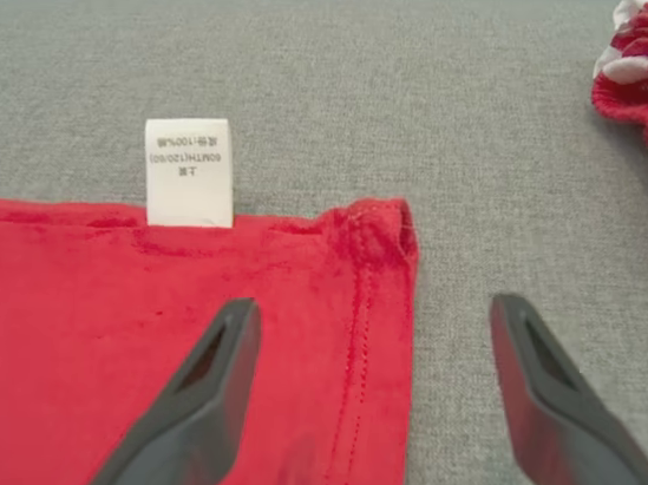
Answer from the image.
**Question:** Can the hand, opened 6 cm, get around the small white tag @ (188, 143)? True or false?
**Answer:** True.

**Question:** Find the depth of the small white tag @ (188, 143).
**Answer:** ~17.4 cm.

